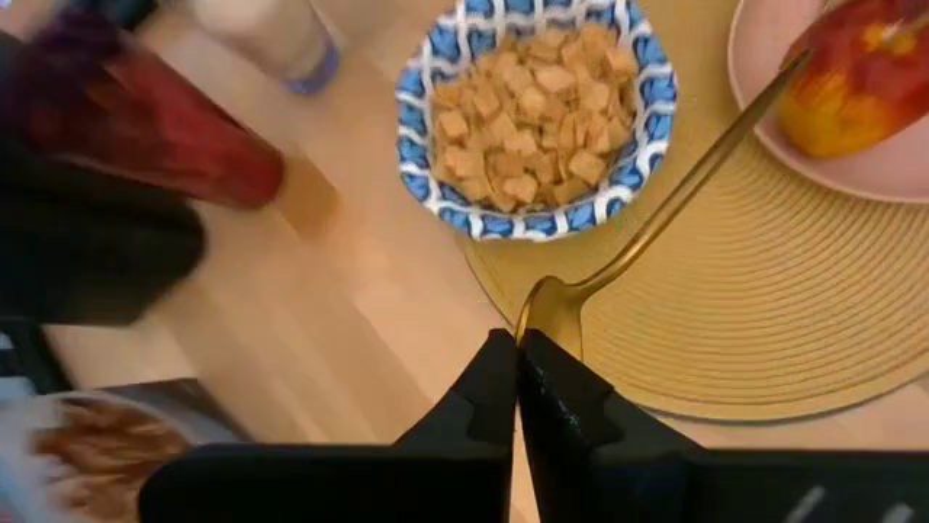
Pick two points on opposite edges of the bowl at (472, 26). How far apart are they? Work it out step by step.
Actual size: about 18.1 cm
Opposite edges: (398, 120), (672, 120)
Size in pixels = 672 - 398 = 274 px
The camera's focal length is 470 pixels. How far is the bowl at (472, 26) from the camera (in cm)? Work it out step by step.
Distance = focal length * actual size / size in pixels = 470 * 18.1 / 274 = 31.0 cm
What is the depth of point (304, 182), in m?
0.396
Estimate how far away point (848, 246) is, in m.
0.297
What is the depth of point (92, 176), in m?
0.314
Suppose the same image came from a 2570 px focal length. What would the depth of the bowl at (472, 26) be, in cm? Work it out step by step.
Distance = focal length * actual size / size in pixels = 2570 * 18.1 / 274 = 169.8 cm
